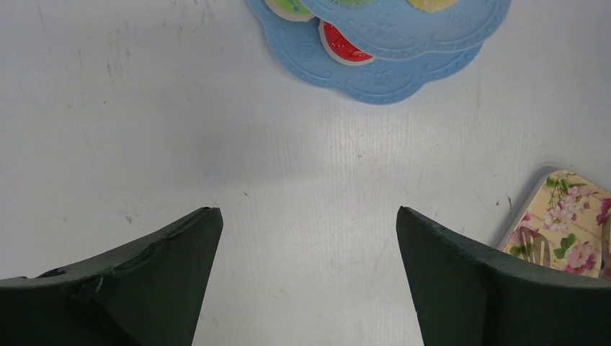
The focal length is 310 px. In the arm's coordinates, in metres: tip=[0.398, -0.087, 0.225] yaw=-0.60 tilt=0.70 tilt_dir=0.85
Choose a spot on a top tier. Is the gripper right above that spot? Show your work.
Top tier: pixel (395, 32)
Going straight down, the gripper lands at: (290, 160)
Error right in the picture ≈ 0.073 m
Error up in the picture ≈ 0.107 m
Picture right, in the arm's axes = (cos(yaw), sin(yaw)) = (cos(-0.60), sin(-0.60)) = (0.825, -0.565)
Picture up, in the arm's axes = (-sin(yaw), cos(yaw)) = (0.565, 0.825)
Move = error right × picture right + error up × picture up = 0.073 × (0.825, -0.565) + 0.107 × (0.565, 0.825) = (0.121, 0.047) m
Target = tip + move = (0.398, -0.087) + (0.121, 0.047) = (0.519, -0.040) m
Distance to move = √(0.121² + 0.047²) = 0.130 m
Lined up (within 0.02 m)? 0.130 ≥ 0.02, so no
